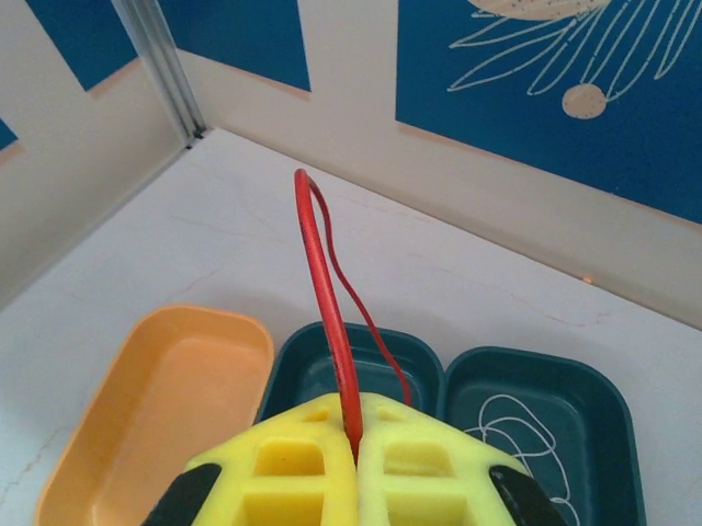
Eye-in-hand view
[request] Give the depth of point (500, 36) relative to the camera. No need to be exact.
[reply] roughly 377 millimetres
[request] Do you think point (376, 184) or point (449, 166) is closer to the camera?
[reply] point (449, 166)
[request] Please estimate how far point (500, 36) lies from point (480, 408). No need to be exact.
[reply] roughly 355 millimetres
[request] Along the viewing direction, how far away is point (100, 420)? No need to be exact.
[reply] roughly 418 millimetres
